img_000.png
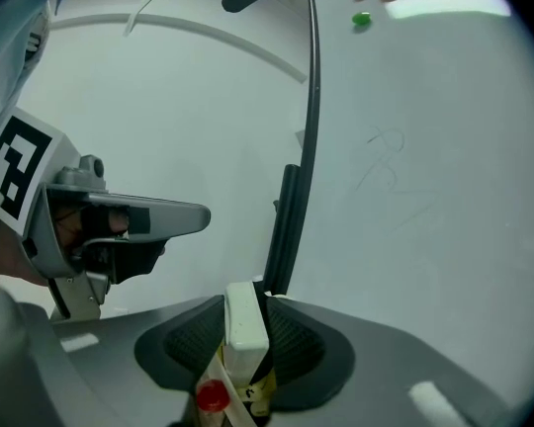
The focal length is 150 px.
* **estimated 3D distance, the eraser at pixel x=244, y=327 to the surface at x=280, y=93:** 117.5 cm.
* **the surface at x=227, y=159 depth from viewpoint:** 73.2 cm.
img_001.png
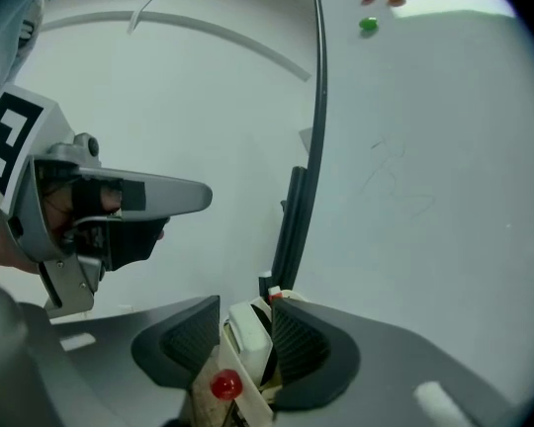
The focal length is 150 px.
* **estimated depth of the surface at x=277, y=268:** 19.8 cm.
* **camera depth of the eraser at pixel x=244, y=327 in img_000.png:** 8.6 cm.
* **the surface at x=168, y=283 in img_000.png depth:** 61.0 cm.
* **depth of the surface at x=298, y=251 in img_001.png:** 18.9 cm.
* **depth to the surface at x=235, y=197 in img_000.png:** 77.5 cm.
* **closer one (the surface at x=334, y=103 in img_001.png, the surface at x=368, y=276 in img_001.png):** The surface at x=368, y=276 in img_001.png.
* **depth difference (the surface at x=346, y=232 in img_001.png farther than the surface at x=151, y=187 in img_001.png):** 6.4 cm.
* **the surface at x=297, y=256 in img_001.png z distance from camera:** 18.9 cm.
